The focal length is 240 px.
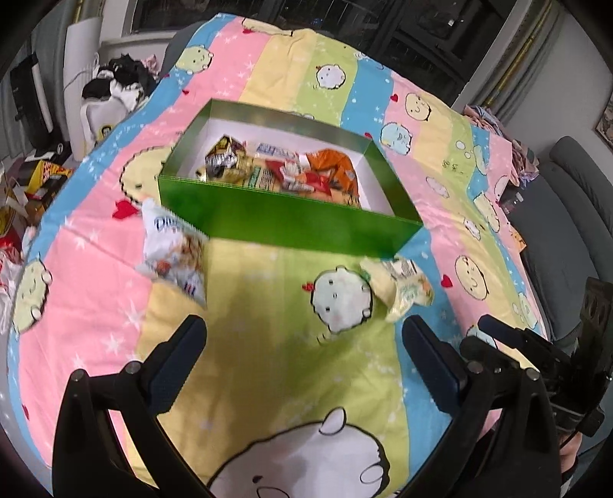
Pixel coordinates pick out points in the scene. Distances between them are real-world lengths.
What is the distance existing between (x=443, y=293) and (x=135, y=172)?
438mm

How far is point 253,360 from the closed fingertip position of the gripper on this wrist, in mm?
76

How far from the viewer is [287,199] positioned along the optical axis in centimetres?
18.9

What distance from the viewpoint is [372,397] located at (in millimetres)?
175

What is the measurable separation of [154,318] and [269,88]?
1.641 feet

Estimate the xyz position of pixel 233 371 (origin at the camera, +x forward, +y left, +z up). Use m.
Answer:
(0.155, 0.056, -0.092)

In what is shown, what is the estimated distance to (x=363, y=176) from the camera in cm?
37.0

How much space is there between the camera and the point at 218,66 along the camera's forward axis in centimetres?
37.5

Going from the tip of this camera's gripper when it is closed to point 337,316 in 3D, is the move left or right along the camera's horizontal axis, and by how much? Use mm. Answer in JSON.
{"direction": "right", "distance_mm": 29}

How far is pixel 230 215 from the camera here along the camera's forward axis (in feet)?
0.648

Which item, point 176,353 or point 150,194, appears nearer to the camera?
point 176,353

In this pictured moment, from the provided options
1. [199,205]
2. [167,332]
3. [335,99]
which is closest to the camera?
[167,332]

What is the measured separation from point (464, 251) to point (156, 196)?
51.0 centimetres

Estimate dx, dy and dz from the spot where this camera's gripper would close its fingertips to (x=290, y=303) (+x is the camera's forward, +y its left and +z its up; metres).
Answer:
(0.082, 0.015, -0.015)

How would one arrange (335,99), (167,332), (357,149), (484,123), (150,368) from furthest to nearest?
1. (484,123)
2. (335,99)
3. (357,149)
4. (167,332)
5. (150,368)

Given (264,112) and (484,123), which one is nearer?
(264,112)

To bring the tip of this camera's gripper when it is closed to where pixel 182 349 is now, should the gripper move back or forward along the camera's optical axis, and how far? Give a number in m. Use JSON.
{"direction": "back", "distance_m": 0.051}

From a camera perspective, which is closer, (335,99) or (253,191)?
(253,191)

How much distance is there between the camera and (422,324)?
0.308ft

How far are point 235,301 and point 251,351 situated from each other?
4.7cm

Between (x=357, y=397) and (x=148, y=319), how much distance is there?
187mm

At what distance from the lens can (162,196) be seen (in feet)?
0.547

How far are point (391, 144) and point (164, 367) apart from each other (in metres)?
0.658

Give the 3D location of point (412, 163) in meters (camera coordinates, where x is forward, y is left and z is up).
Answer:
(0.552, -0.281, 0.232)

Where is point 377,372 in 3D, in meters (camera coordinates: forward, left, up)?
(0.193, -0.066, -0.115)

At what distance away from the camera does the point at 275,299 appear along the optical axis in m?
0.210

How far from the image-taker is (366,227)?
9.11 inches
